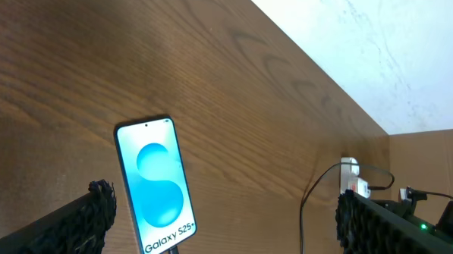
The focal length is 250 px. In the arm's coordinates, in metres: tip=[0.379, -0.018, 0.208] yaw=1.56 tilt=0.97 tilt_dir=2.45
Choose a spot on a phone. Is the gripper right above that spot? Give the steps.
Phone: at (145, 136)
Where the gripper would land: (79, 186)
Offset right in the picture ≈ 0.061 m
Offset up in the picture ≈ 0.057 m
Picture right, in the arm's axes = (cos(yaw), sin(yaw)) = (cos(1.56), sin(1.56)) = (0.011, 1.000)
Picture up, in the arm's axes = (-sin(yaw), cos(yaw)) = (-1.000, 0.011)
Move = offset right × picture right + offset up × picture up = 0.061 × (0.011, 1.000) + 0.057 × (-1.000, 0.011) = (-0.056, 0.062) m
Goal = tip + move = (0.379, -0.018) + (-0.056, 0.062) = (0.323, 0.044) m
Distance to move = √((-0.056)² + 0.062²) = 0.084 m
Lined up (within 0.02 m)? 0.084 ≥ 0.02, so no
